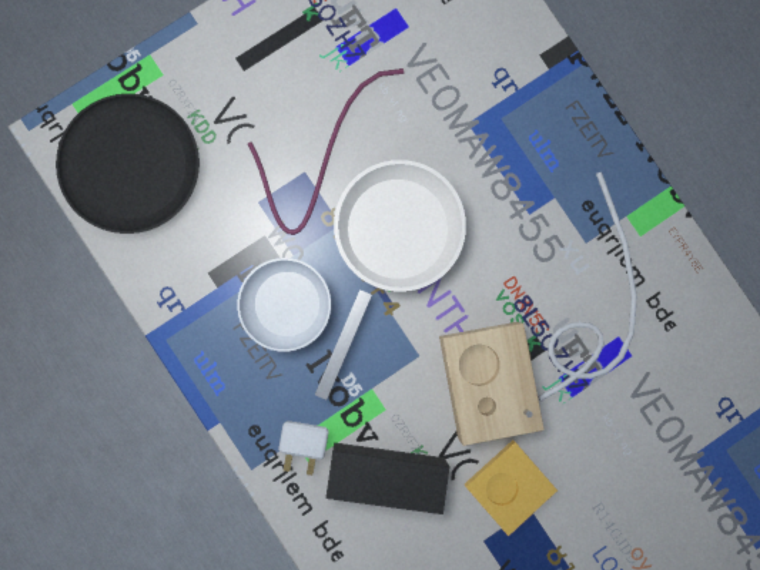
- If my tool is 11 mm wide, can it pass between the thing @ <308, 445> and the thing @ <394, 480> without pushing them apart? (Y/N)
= N
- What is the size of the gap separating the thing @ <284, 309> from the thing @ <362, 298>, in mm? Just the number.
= 16
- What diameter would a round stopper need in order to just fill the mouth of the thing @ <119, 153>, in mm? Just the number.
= 129
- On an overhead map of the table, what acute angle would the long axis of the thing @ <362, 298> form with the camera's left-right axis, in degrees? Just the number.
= 67
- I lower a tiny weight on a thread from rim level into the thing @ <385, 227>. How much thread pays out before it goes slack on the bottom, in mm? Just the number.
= 30
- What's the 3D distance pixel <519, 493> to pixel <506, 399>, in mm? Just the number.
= 94
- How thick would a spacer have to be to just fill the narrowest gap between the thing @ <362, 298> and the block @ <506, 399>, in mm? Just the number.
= 76
